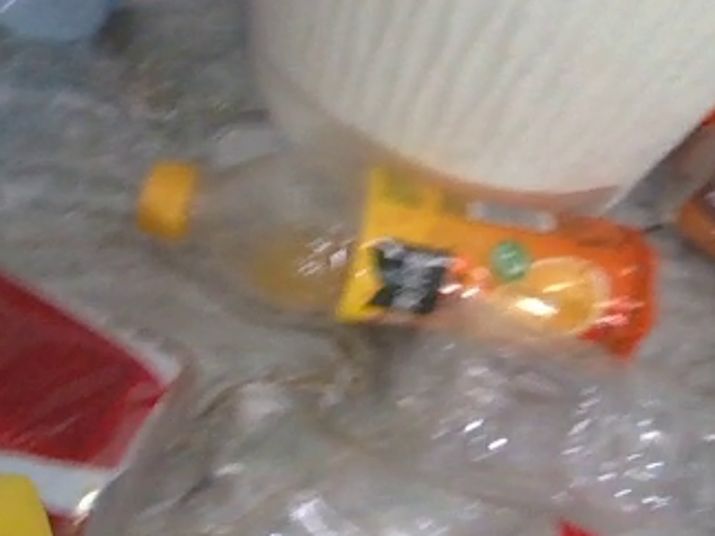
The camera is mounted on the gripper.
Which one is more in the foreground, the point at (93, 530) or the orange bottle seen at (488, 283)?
the point at (93, 530)
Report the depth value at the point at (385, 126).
about 34.2 cm
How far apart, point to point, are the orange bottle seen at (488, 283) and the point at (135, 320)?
about 13.9 cm
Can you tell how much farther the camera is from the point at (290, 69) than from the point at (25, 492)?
about 26.8 cm
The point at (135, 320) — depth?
about 35.4 cm
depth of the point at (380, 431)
about 34.6 cm
